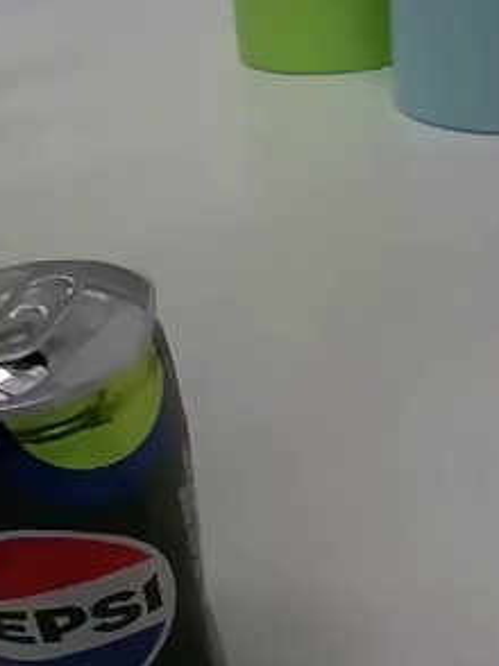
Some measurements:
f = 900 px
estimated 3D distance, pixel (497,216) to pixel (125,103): 306 mm
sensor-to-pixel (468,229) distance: 401 mm
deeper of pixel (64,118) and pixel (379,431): pixel (64,118)
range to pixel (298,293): 368 mm
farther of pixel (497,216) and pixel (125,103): pixel (125,103)
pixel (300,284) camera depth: 374 mm
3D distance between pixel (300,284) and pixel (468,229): 83 mm
